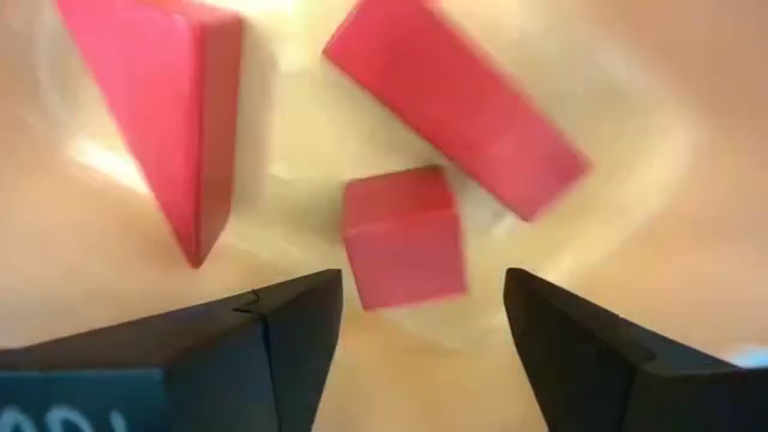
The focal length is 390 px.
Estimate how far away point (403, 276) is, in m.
0.107
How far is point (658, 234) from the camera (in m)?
0.124
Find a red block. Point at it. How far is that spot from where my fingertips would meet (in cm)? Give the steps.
Where the fingertips would meet: at (424, 287), depth ≈ 11.0 cm
Red block: at (401, 217), depth ≈ 10.0 cm
Ahead = object depth − fingertip depth = 10.0 − 11.0 = -1.0 cm
Right of the fingertips ≈ -0.7 cm
Down from the fingertips ≈ -2.0 cm
Straight-line distance = √(ahead² + right² + down²) = √((-1.0)² + (-0.7)² + (-2.0)²) = 2.3 cm
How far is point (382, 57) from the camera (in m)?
0.090
